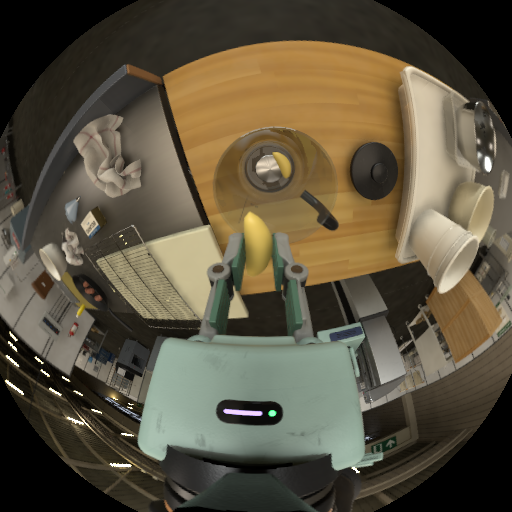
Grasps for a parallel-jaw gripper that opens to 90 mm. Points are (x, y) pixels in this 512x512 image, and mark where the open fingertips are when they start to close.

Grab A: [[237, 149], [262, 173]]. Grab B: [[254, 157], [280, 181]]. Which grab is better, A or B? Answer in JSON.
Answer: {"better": "B", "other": "finger_hits_object"}

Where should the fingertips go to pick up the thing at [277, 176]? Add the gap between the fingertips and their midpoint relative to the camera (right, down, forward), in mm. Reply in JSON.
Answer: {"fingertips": [[252, 176], [291, 159]], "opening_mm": 90, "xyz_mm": [34, -186, 323]}

